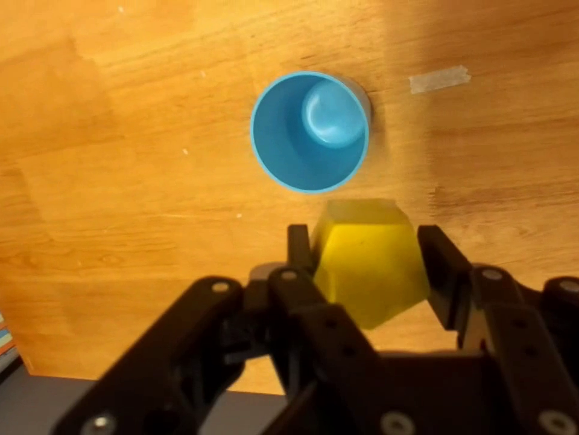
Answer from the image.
<question>Is the surface at column 189, row 197 farther from the camera than the surface at column 367, row 58? Write 1 for yes and 0 for no.</question>
<answer>1</answer>
<question>What's the camera's distance to the surface at column 239, row 165? Answer in mm.</question>
<answer>The camera is 411 mm from the surface at column 239, row 165.</answer>
<question>How far does the surface at column 108, row 95 lie from the point of view of this shot? Answer in mm.</question>
<answer>It's about 430 mm away.</answer>
<question>How far back from the lens is the surface at column 265, row 383? Answer in mm.</question>
<answer>Maybe 518 mm.</answer>
<question>distance camera the surface at column 327, row 111
Answer in mm.</question>
<answer>It's about 361 mm away.</answer>
<question>In this picture, how far from the camera is the surface at column 319, row 45? Answer in mm.</question>
<answer>About 346 mm from the camera.</answer>
